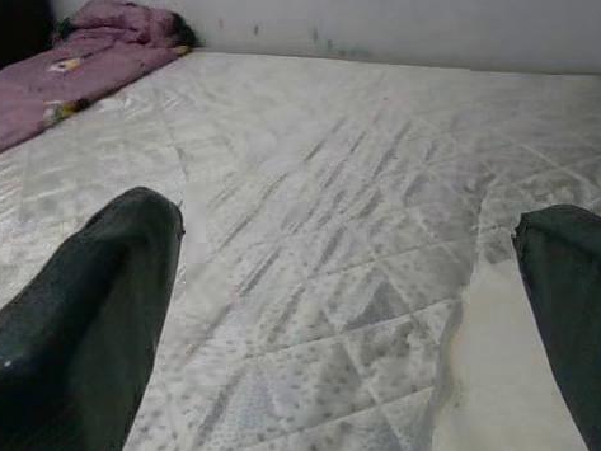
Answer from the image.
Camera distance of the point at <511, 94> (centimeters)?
Estimated at 106.6 centimeters.
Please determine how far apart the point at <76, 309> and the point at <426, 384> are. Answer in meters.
They're about 0.516 meters apart.
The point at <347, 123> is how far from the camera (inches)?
Depth: 40.5 inches.
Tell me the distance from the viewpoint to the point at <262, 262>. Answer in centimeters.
Roughly 70.5 centimeters.
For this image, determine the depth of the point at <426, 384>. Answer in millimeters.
The point at <426, 384> sits about 531 millimeters away.
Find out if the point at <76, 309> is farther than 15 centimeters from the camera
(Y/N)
N.
